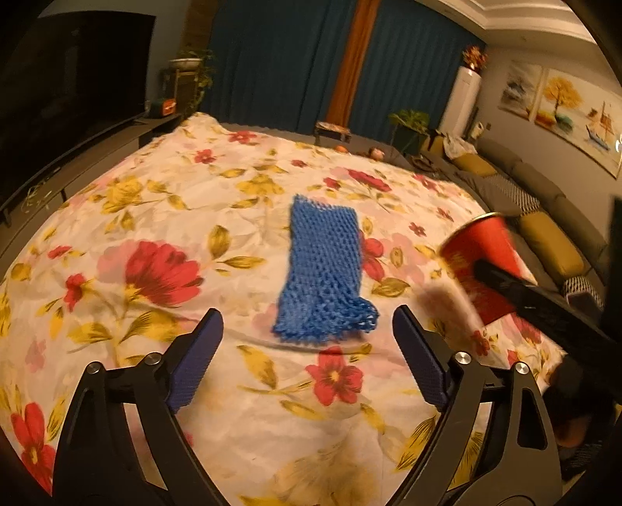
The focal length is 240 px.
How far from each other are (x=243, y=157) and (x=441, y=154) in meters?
2.576

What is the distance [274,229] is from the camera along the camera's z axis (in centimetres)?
23.6

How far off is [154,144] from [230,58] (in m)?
2.876

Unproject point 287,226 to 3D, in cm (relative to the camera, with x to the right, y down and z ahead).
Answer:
(-2.2, -2.2, 24.3)

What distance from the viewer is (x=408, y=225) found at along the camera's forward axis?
0.310 m

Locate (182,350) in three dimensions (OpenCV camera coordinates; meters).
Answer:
(-0.047, 0.039, 0.074)

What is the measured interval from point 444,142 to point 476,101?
118.1 cm

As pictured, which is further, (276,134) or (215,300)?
(276,134)

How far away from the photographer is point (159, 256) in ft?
0.580

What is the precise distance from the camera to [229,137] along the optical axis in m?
0.433

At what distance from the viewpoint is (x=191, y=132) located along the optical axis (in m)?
0.386

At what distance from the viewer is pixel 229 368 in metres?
0.127

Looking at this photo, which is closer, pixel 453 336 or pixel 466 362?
pixel 466 362

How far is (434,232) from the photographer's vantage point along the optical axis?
1.033 ft

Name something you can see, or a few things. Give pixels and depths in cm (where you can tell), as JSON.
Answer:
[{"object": "blue foam net sleeve", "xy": [323, 273]}, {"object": "floral cloth", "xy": [156, 218], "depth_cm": 21.0}]

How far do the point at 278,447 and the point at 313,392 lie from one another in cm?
4.3

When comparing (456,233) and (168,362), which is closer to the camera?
(168,362)

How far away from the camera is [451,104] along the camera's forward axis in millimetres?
2294
